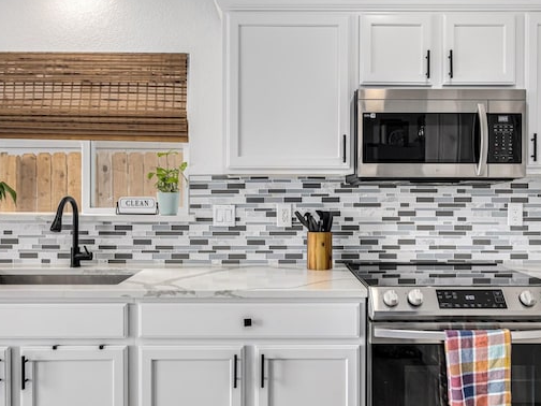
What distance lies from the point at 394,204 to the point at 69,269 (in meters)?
1.64

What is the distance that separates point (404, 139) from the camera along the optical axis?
2.30m

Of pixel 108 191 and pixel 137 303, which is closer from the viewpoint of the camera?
pixel 137 303

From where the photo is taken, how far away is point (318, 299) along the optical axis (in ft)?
6.67

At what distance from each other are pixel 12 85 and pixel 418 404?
2.41m

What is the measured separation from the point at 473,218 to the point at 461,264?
10.1 inches

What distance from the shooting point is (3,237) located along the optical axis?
2725 mm

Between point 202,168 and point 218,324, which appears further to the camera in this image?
point 202,168

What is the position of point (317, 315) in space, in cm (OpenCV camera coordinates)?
(18, 43, 204)

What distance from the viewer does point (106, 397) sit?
2049mm

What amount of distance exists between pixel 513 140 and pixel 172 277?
159cm

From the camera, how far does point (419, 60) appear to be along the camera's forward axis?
2.33 m

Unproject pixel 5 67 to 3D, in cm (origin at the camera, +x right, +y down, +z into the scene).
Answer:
(-133, -68, 270)

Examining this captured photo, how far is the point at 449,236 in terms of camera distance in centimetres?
271

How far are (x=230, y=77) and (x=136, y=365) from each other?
1.25m

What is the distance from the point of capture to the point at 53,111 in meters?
2.68

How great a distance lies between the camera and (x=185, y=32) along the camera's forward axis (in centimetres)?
271

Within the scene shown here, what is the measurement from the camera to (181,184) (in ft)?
9.37

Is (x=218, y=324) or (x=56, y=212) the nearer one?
(x=218, y=324)

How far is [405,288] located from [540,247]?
1.12 metres

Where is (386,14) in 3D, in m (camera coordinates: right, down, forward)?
(0.51, -0.83, 2.33)
